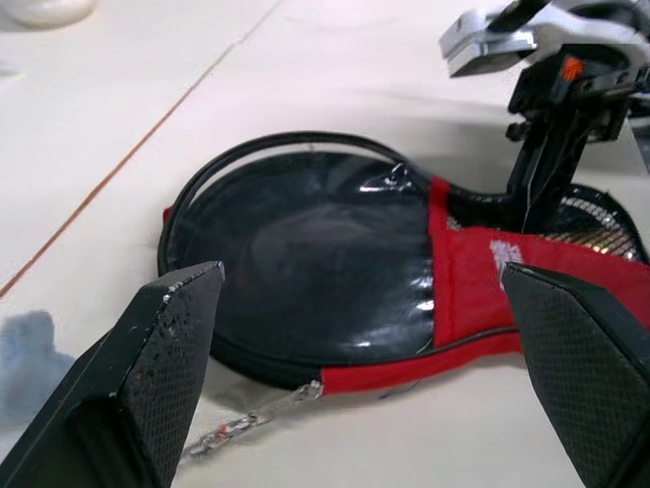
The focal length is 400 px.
Which one is deeper in the image, the spot at pixel (232, 424) or the spot at pixel (356, 156)? Reply in plain English. Seen from the camera, of the spot at pixel (356, 156) and the spot at pixel (232, 424) the further one is the spot at pixel (356, 156).
Which one is deeper in the image, the spot at pixel (400, 231) or the spot at pixel (166, 404)? Reply in plain English. Seen from the camera, of the spot at pixel (166, 404) and the spot at pixel (400, 231) the further one is the spot at pixel (400, 231).
Which one is deeper in the image, the spot at pixel (511, 225) or the spot at pixel (425, 402)? Reply in plain English. Seen from the camera, of the spot at pixel (425, 402) and the spot at pixel (511, 225) the further one is the spot at pixel (511, 225).
Measure the straight-line distance from the spot at pixel (166, 404) to the spot at pixel (400, 231). Roughly is fine. Reply in plain English. The straight-line distance between the spot at pixel (166, 404) and the spot at pixel (400, 231) is 195 millimetres.
